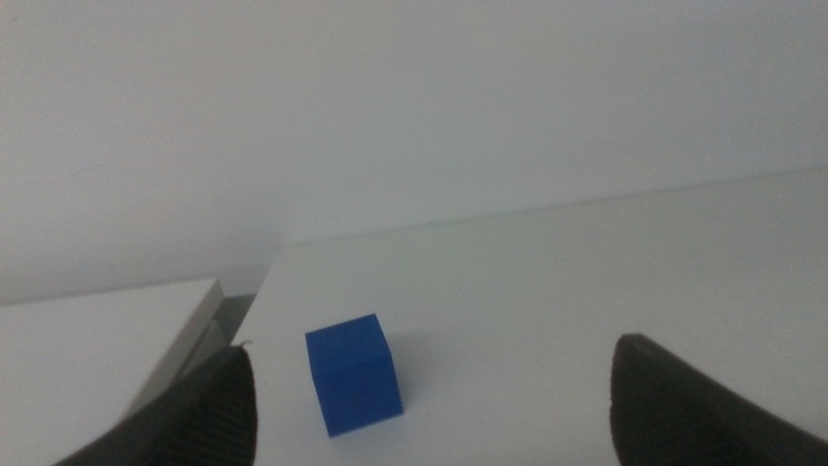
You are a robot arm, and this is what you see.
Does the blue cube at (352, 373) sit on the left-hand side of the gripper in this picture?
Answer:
Yes
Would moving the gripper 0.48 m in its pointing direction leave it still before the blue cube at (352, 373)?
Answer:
No
